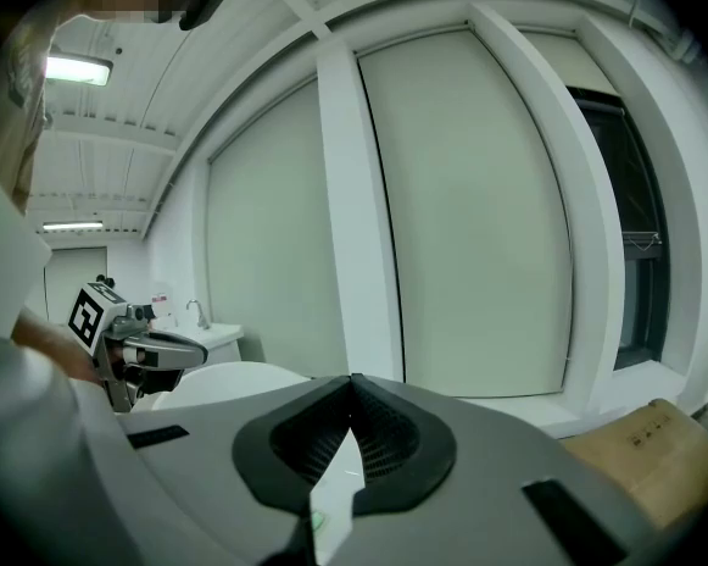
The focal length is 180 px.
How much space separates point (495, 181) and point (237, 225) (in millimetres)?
1609

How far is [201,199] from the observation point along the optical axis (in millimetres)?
1414

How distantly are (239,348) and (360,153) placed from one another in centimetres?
161.3

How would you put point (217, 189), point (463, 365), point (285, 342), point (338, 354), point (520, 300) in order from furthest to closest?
1. point (217, 189)
2. point (285, 342)
3. point (338, 354)
4. point (463, 365)
5. point (520, 300)

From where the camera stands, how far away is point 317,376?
3.395 ft

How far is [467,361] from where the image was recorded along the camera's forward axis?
0.70 metres

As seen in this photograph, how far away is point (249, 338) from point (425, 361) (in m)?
1.24

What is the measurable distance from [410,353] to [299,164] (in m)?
1.20

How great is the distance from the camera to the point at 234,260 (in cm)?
127.4

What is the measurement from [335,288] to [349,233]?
0.32 meters

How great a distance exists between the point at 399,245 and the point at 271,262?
0.79m

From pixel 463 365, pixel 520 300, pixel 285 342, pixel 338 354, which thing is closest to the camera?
pixel 520 300

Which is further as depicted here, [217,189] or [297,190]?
[217,189]

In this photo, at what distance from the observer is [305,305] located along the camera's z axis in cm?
101.6

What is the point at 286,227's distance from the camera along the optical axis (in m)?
1.03

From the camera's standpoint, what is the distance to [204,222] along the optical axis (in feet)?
4.75

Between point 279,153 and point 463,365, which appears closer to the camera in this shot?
point 463,365

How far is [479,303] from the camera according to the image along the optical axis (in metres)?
0.67

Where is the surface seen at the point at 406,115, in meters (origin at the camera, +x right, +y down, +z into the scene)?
(0.257, -0.820, 0.699)

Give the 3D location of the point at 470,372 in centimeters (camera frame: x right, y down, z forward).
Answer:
(51.9, 39.7, 69.1)

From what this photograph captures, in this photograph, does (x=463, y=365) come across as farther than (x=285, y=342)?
No

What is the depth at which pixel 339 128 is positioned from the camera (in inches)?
27.11

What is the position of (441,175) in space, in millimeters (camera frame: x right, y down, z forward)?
(374, -460, 678)
